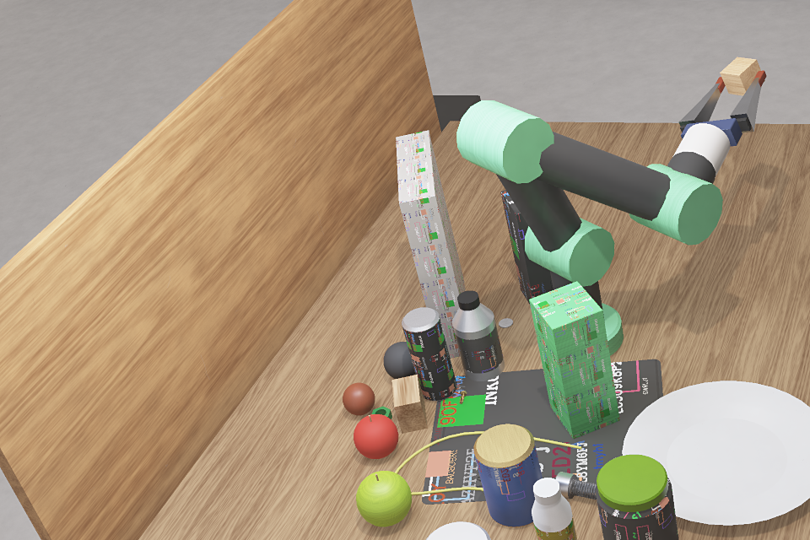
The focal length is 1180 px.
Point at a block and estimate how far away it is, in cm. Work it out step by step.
Pixel: (740, 75)
Edge pixels: (727, 90), (749, 58)
Span in the image = √((749 − 727)² + (90 − 58)²) = 39 px
True span ≈ 5.4 cm
Distance from the camera = focal length × true span / span in the image = 1180 × 5.4 / 39 = 163.4 cm
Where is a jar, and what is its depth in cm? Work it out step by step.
Pixel: (635, 499)
Edge pixels: (597, 504), (673, 494)
Span in the image = √((673 − 597)² + (504 − 494)²) = 77 px
True span ≈ 8.3 cm
Distance from the camera = focal length × true span / span in the image = 1180 × 8.3 / 77 = 127.2 cm
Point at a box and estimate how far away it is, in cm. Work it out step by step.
Pixel: (575, 359)
Edge pixels: (562, 287), (591, 431)
Span in the image = √((591 − 562)² + (431 − 287)²) = 147 px
True span ≈ 19.9 cm
Distance from the camera = focal length × true span / span in the image = 1180 × 19.9 / 147 = 159.7 cm
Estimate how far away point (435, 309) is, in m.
1.693
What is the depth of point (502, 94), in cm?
405.7
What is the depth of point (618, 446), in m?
1.519
